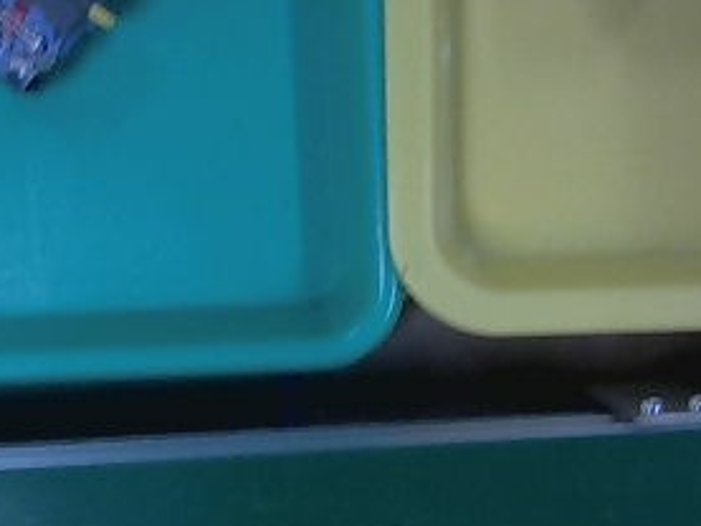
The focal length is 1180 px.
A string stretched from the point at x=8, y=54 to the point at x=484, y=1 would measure 158 mm.
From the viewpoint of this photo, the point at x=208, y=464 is 349 mm away.
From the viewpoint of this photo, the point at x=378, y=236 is 389 mm away.
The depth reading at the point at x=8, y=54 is 370 mm.
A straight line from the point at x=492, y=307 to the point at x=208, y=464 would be 107 mm long.
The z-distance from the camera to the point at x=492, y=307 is 388 mm.
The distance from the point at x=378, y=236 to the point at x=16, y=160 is 126 mm.
